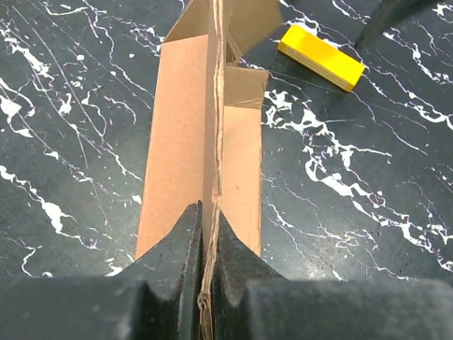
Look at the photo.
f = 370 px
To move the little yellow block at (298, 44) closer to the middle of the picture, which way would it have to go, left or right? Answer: left
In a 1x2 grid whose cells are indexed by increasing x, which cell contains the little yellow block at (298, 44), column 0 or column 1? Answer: column 1
